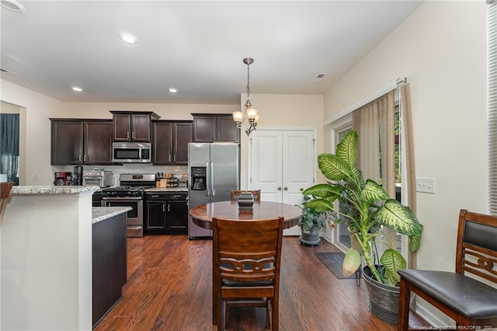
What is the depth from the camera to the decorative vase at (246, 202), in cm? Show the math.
Edges: (246, 191), (246, 210)
Real span parallel to the image plane ≈ 19.5 cm
Span in pixels = 210 − 191 = 19 px
Focal length ≈ 210 px
Depth = focal length × real span ÷ span in pixels = 210 × 19.5 ÷ 19 = 215.5 cm
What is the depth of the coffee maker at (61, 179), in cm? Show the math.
Edges: (60, 171), (60, 185)
Real span parallel to the image plane ≈ 29.8 cm
Span in pixels = 185 − 171 = 14 px
Depth = focal length × real span ÷ span in pixels = 210 × 29.8 ÷ 14 = 447.0 cm
